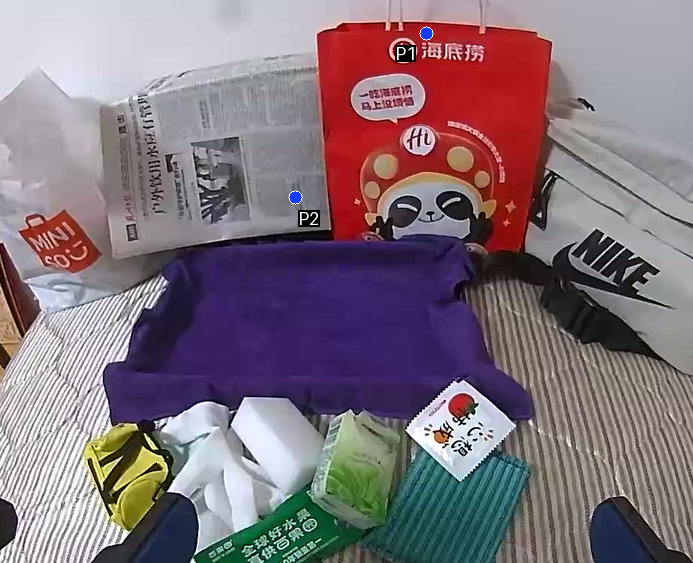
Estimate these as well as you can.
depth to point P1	0.403 m.
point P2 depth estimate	0.527 m.
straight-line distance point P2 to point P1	0.234 m.
